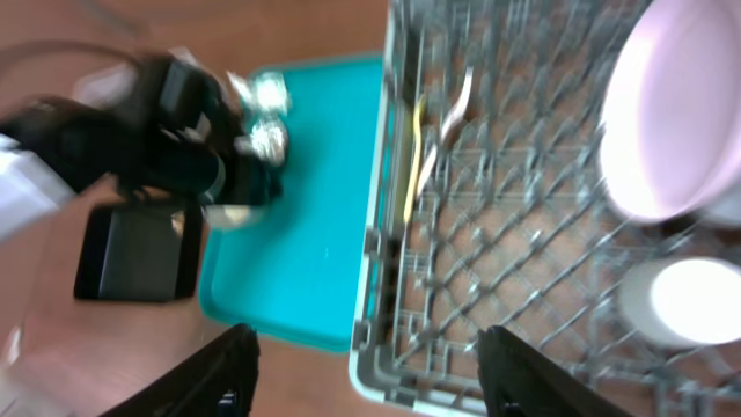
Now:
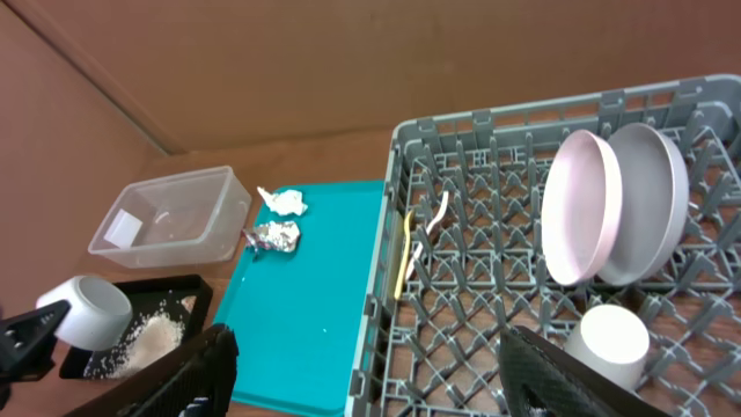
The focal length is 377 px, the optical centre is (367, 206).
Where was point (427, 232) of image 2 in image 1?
[443, 130]
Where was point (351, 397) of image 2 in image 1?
[355, 352]
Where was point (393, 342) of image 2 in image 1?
[404, 269]
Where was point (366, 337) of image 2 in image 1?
[369, 279]
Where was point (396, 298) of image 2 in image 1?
[406, 218]
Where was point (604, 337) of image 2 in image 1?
[695, 305]
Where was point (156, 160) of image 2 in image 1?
[115, 41]
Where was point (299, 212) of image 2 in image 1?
[284, 109]
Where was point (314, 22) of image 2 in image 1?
out of view
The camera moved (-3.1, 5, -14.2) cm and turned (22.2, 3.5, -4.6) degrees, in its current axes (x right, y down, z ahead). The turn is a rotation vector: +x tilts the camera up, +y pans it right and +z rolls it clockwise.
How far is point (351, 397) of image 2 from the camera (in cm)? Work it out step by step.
Match in image 1: (355, 352)
Lens distortion: small
With the camera's turn undone = (355, 352) rotated by (-22.2, -3.5, 4.6) degrees = (303, 560)
Shift in y = 560 - 397 = 163 px
Pixels from centre = 560 - 206 = 354 px
Depth = (focal length * move down - pixels from centre * move ahead) / shift = (377 * 5 - 354 * (-14.2)) / 163 = (1885 - (-5026.8)) / 163 = 6911.8 / 163 = 42.4 cm
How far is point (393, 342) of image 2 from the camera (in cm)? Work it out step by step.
Match in image 1: (404, 269)
Lens distortion: small
With the camera's turn undone = (404, 269) rotated by (-22.2, -3.5, 4.6) degrees = (372, 440)
Shift in y = 440 - 342 = 98 px
Pixels from centre = 440 - 206 = 234 px
Depth = (focal length * move down - pixels from centre * move ahead) / shift = (377 * 5 - 234 * (-14.2)) / 98 = (1885 - (-3322.8)) / 98 = 5207.8 / 98 = 53.1 cm
